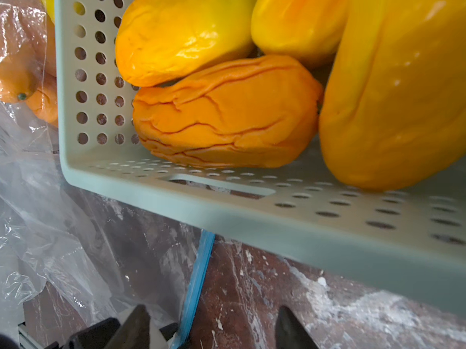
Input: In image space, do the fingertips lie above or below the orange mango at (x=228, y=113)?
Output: Below
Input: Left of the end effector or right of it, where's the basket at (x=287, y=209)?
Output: Right
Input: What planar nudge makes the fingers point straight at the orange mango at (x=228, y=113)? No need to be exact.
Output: 1 cm to the right; 6 cm up
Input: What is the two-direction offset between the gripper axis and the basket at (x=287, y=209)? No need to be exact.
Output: 3 cm to the right; 4 cm up
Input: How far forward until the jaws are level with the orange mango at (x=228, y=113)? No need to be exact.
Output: 6 cm
